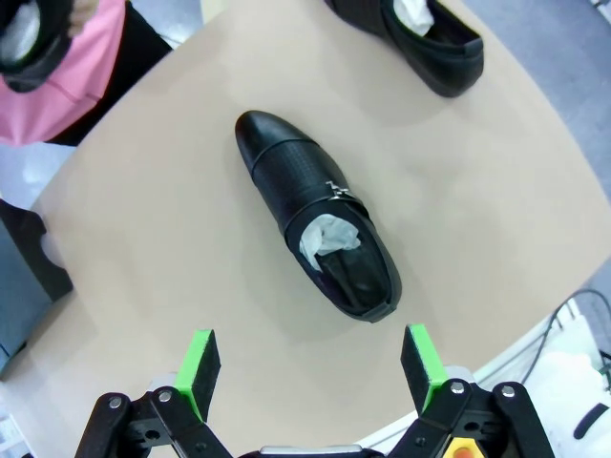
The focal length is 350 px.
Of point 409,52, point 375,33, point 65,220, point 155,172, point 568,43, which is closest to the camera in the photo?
point 409,52

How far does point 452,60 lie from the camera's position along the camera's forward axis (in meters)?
0.295

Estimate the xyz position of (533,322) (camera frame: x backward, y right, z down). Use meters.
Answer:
(-0.355, 0.282, 0.107)

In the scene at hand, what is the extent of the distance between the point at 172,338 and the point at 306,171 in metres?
0.292

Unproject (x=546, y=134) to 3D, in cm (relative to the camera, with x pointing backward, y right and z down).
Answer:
(-34.9, 30.4, -13.0)

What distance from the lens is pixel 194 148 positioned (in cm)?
43.0

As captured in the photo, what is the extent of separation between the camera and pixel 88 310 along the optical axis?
46.7 centimetres

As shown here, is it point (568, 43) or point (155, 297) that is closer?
point (155, 297)

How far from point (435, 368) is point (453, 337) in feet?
1.023

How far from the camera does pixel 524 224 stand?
35.7 centimetres

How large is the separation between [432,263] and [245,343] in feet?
0.814

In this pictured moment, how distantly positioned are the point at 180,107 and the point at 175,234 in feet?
0.576

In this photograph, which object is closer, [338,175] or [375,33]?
[338,175]

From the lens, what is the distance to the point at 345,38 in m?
0.394

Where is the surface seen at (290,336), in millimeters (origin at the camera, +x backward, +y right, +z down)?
(-409, -18, 121)

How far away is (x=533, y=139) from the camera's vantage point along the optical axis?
353 mm

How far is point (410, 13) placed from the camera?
12.12 inches

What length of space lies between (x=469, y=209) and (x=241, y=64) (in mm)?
344

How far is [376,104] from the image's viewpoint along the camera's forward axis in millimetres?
389

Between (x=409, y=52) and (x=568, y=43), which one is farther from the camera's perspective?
(x=568, y=43)

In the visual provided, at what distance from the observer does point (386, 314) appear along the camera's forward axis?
0.323 metres

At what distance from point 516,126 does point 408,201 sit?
17.5 cm

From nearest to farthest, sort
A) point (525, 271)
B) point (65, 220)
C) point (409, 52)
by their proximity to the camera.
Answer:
point (409, 52) < point (525, 271) < point (65, 220)
